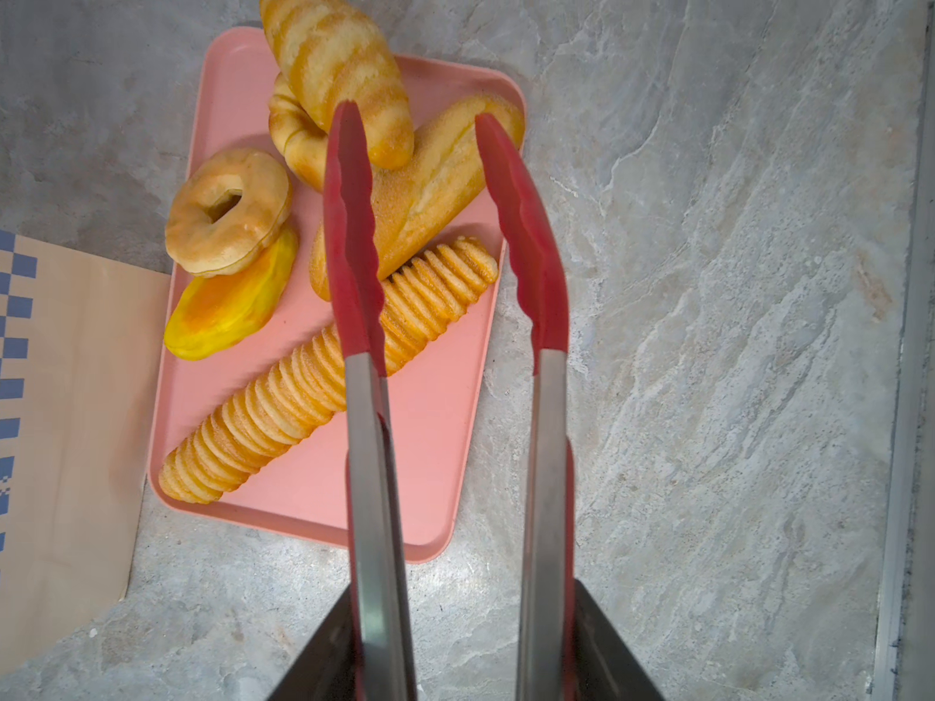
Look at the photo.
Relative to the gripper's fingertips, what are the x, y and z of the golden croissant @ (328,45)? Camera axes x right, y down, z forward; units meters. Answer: (-0.081, -0.231, 0.137)
